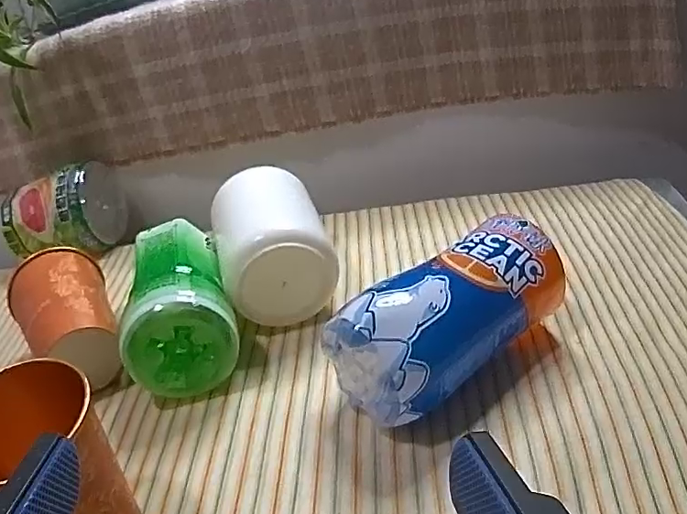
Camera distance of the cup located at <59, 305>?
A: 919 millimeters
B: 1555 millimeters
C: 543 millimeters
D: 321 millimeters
D
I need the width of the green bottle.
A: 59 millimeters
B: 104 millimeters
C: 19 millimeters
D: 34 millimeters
A
